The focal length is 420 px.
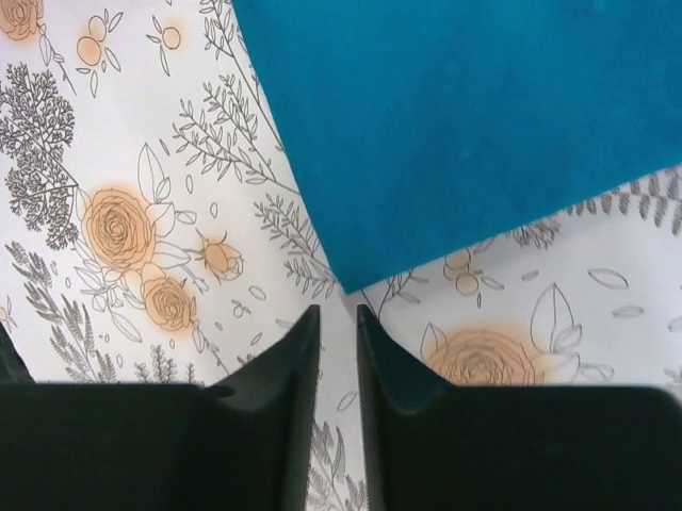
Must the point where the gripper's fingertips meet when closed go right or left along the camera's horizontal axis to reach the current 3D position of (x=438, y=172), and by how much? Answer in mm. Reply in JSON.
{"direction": "right", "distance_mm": 35}

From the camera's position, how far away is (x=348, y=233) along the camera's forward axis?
16.1 cm

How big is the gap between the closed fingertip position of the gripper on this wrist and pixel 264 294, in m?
0.04

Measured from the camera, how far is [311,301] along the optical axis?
0.570 feet

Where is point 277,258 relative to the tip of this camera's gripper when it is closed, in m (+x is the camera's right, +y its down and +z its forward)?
(-0.025, -0.020, 0.024)

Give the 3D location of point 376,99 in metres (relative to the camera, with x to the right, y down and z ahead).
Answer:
(0.012, -0.055, 0.144)

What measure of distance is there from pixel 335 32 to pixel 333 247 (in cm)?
7.7

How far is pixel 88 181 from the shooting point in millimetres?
193

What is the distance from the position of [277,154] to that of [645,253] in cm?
13.2

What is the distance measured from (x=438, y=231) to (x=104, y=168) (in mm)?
151

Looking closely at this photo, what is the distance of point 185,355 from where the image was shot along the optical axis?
200 mm

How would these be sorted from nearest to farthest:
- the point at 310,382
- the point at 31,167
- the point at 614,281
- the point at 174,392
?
the point at 174,392
the point at 310,382
the point at 614,281
the point at 31,167

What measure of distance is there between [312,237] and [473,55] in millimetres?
85

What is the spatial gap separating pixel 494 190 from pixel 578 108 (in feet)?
0.11

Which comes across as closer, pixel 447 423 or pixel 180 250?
pixel 447 423

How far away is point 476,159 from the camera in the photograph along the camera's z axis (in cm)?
13.9

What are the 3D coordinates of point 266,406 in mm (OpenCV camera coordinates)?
(-11, 21, 61)

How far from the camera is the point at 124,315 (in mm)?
206

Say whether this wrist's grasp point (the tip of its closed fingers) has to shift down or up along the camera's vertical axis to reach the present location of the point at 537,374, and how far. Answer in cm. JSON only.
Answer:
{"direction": "down", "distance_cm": 2.3}

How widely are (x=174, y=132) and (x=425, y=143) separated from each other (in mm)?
104

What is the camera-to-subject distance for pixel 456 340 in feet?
0.52

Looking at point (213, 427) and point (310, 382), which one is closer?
point (213, 427)

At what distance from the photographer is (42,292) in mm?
219

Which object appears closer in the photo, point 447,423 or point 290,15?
point 447,423

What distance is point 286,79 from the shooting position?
15.4 cm

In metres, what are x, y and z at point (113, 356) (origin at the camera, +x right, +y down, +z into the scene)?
(-0.118, 0.050, 0.215)

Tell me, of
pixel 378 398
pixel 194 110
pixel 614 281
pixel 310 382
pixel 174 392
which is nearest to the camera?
pixel 174 392
